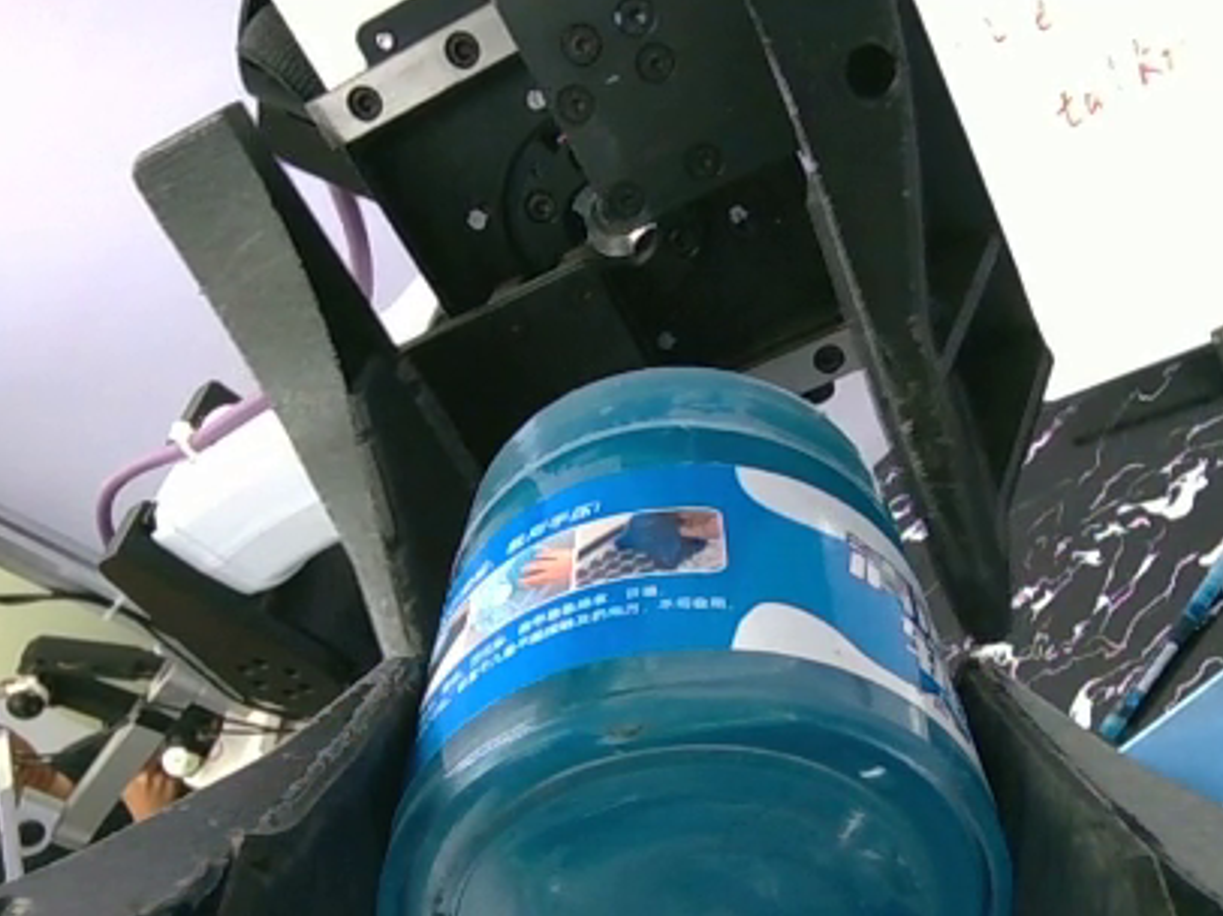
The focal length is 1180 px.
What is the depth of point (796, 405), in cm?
16.0
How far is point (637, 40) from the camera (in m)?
0.190
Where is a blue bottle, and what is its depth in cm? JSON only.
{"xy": [700, 875], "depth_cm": 11.0}
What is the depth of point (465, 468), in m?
0.221
